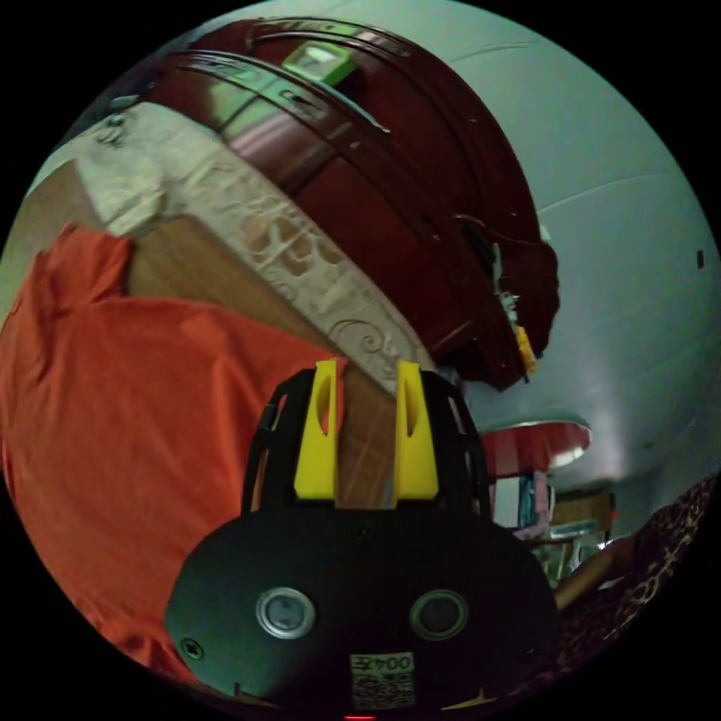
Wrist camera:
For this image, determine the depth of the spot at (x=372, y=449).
60.5cm from the camera.
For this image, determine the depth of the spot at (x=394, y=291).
75.9cm from the camera.
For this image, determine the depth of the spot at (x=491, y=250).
67.7cm from the camera.
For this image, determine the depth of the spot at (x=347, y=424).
57.4cm from the camera.
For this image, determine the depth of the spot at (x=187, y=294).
38.2cm from the camera.
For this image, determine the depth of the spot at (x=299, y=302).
59.7cm from the camera.
